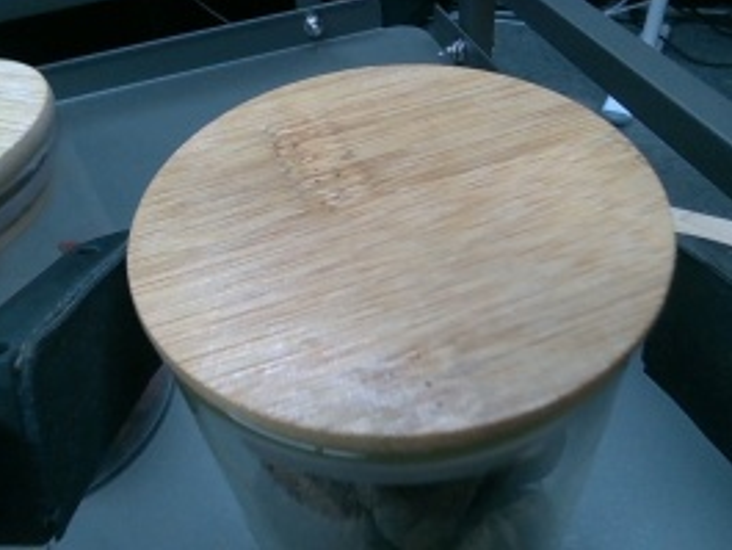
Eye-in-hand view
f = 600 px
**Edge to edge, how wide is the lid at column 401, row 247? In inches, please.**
2.4 in

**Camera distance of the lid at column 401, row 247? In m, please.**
0.070 m

